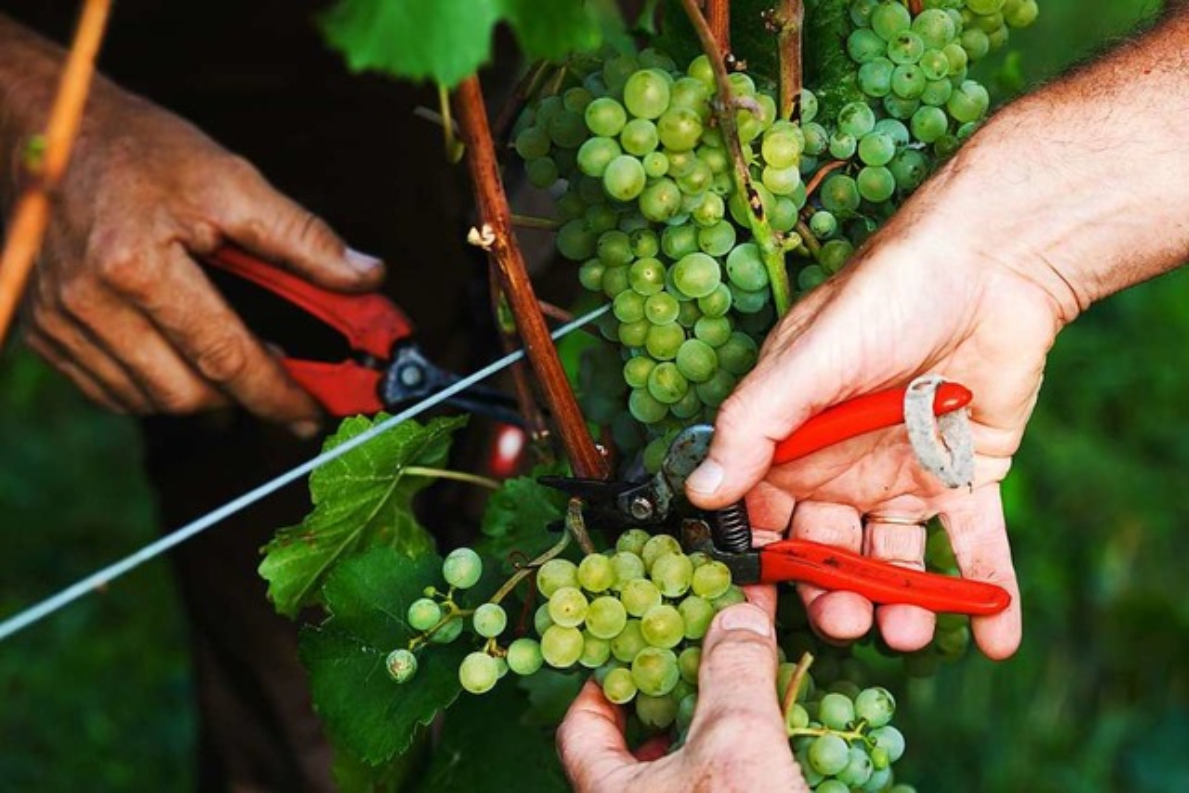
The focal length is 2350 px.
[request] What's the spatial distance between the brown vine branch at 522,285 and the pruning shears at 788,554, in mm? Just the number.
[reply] 158
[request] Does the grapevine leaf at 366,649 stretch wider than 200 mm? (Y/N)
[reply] N
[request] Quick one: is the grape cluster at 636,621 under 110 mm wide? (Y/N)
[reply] Y
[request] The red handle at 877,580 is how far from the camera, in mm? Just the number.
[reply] 985
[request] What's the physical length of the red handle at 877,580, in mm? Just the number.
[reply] 106
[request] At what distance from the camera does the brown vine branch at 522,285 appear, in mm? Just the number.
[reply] 978
